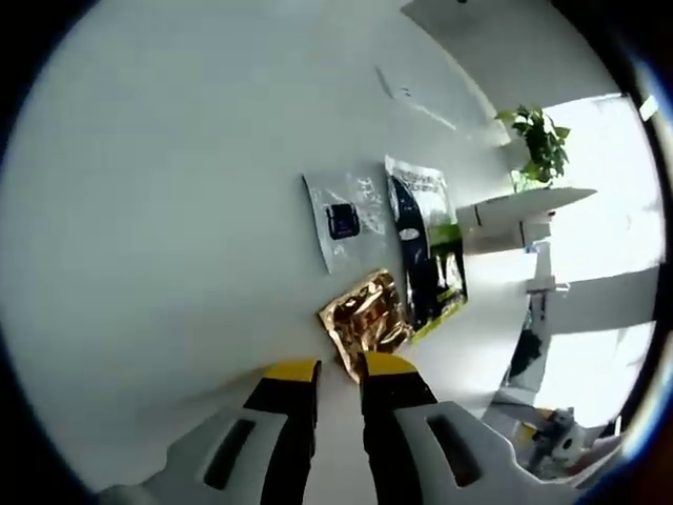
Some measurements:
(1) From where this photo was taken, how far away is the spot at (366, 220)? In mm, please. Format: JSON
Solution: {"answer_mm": 154}
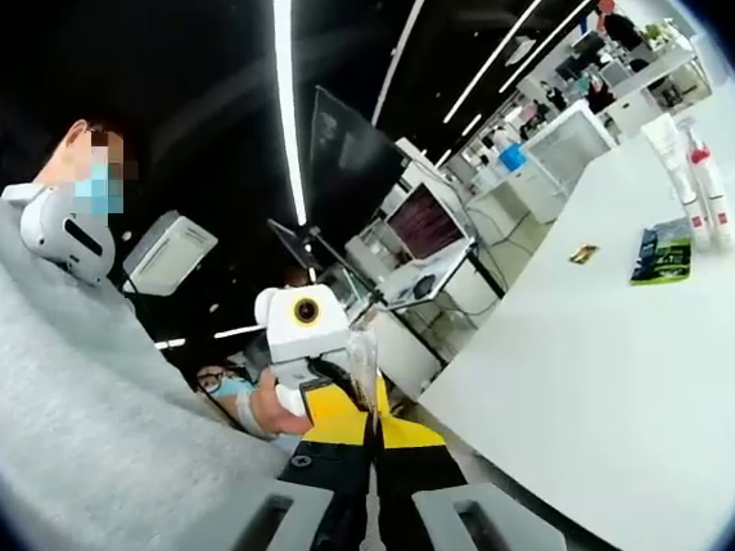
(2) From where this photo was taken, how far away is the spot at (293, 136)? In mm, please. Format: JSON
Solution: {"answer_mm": 2435}
